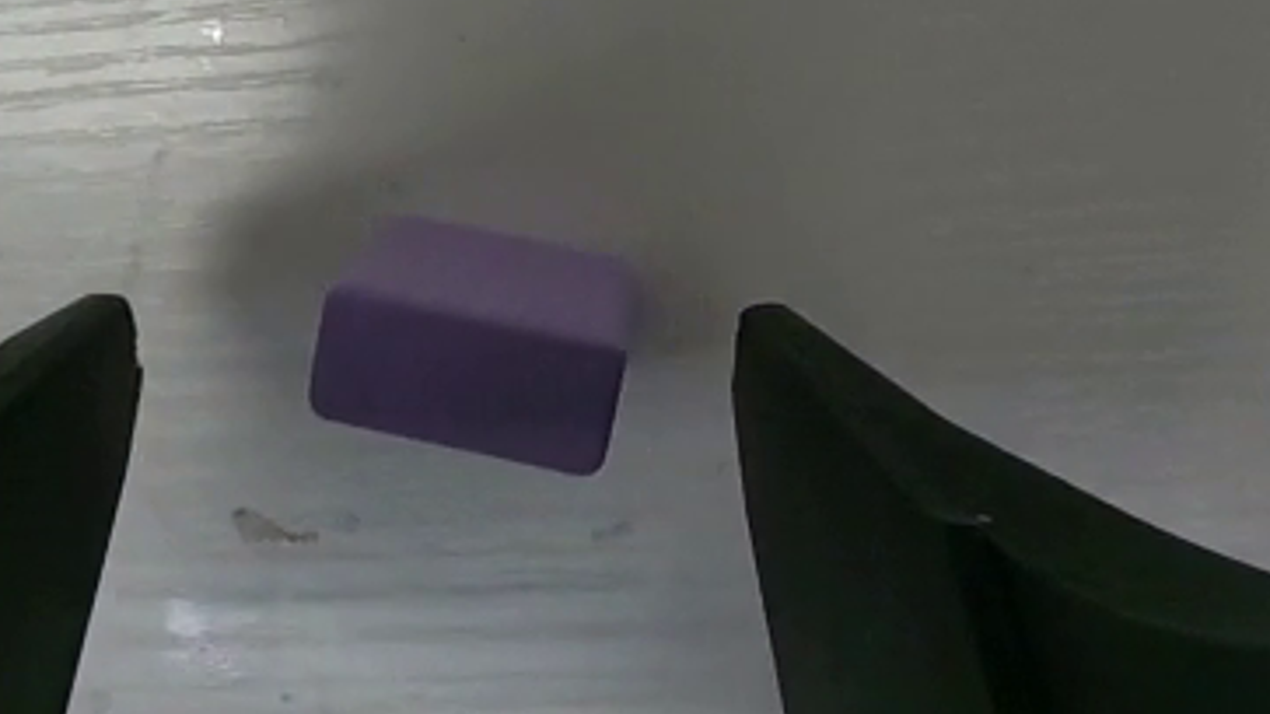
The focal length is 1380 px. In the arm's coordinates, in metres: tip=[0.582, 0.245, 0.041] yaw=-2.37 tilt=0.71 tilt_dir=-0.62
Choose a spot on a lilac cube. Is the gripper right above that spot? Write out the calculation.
Lilac cube: pixel (470, 341)
Spot straight below the gripper: (428, 334)
Gap right in the picture ≈ 0.007 m
Gap up in the picture ≈ 0.004 m
Picture right, in the arm's axes = (cos(yaw), sin(yaw)) = (cos(-2.37), sin(-2.37)) = (-0.717, -0.697)
Picture up, in the arm's axes = (-sin(yaw), cos(yaw)) = (0.697, -0.717)
Move = gap right × picture right + gap up × picture up = 0.007 × (-0.717, -0.697) + 0.004 × (0.697, -0.717) = (-0.002, -0.008) m
New position = tip + move = (0.582, 0.245) + (-0.002, -0.008) = (0.580, 0.237) m
Distance to move = √((-0.002)² + (-0.008)²) = 0.008 m
Lined up (within 0.02 m)? 0.008 < 0.02, so yes
